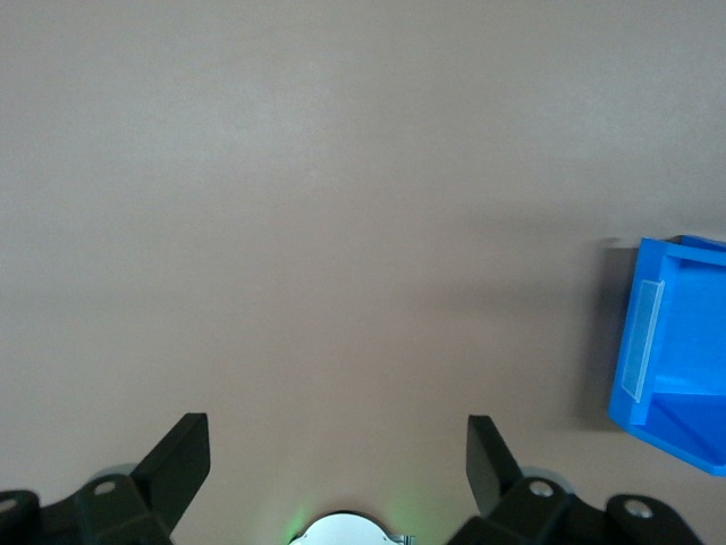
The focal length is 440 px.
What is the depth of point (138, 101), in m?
0.563
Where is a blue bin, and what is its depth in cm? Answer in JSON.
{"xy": [669, 388], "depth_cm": 60.2}
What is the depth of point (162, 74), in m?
0.553
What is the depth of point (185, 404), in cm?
66.4
